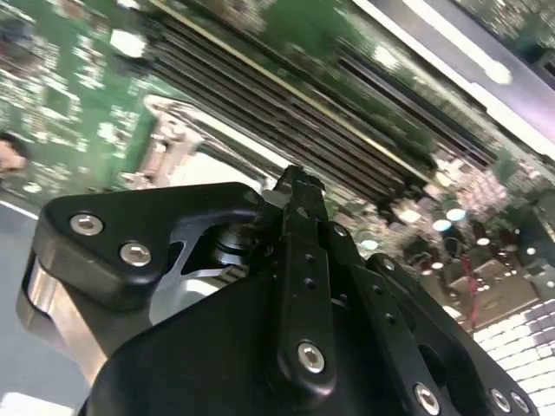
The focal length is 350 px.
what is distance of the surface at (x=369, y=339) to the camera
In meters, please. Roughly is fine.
0.08 m
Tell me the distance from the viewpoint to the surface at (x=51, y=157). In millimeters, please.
200 mm
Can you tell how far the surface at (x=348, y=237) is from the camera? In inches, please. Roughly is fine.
5 in
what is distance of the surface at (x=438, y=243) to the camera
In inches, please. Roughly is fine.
8 in
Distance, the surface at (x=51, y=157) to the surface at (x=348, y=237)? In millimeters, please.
180 mm
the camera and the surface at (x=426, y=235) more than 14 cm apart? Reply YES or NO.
YES
